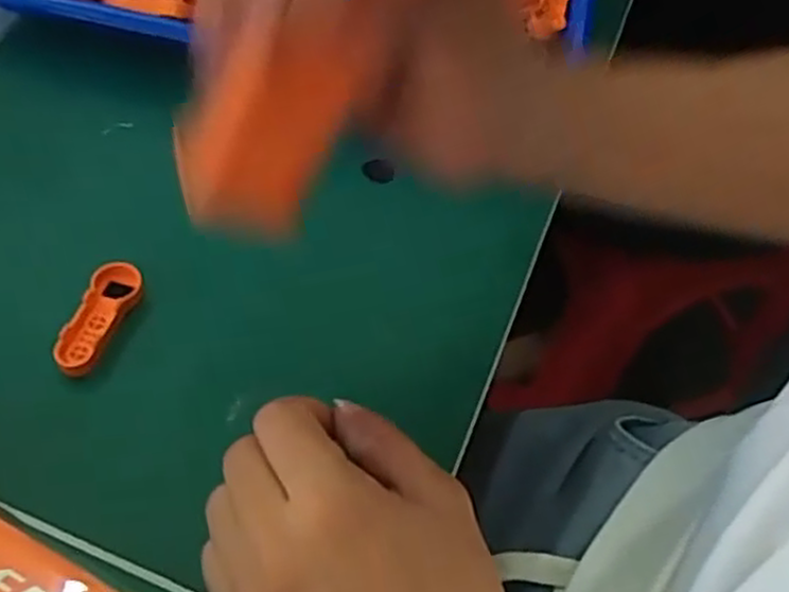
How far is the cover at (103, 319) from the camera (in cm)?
31.6
